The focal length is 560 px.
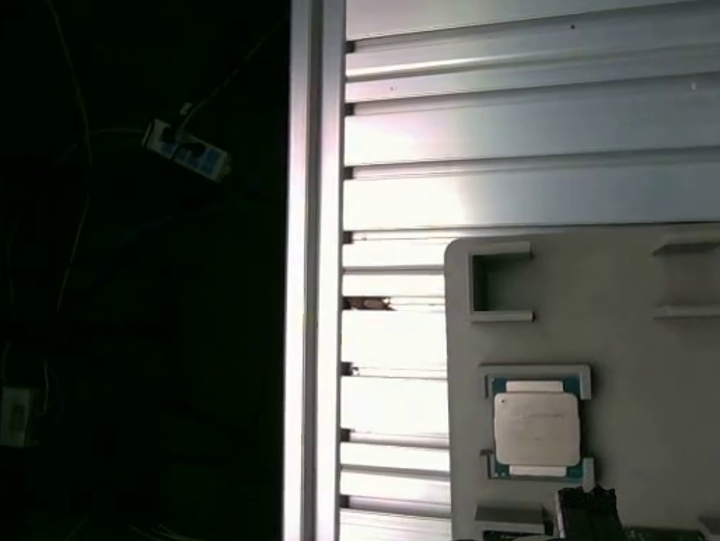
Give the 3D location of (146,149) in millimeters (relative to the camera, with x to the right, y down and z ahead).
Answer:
(-571, -323, 1523)

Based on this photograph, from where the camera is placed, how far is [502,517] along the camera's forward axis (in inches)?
10.84

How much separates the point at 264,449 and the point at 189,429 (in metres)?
0.209

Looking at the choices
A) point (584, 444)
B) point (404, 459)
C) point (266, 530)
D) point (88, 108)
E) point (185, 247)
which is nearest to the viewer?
point (584, 444)

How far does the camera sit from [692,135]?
0.281 metres

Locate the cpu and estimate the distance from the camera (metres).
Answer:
(538, 428), 0.273 metres

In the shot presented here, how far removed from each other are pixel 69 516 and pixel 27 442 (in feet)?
0.828

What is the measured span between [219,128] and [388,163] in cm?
120.6

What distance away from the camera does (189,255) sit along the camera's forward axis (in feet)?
4.696

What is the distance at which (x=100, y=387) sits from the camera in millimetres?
1499

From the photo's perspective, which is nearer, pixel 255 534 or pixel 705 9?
pixel 705 9

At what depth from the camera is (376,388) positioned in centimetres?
32.0

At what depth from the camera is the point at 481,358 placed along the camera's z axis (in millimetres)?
297

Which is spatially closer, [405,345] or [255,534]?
[405,345]

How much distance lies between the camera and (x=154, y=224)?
4.879ft

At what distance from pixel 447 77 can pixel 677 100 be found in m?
0.123

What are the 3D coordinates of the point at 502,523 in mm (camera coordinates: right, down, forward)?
(72, 128, 271)

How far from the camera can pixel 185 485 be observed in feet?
4.490
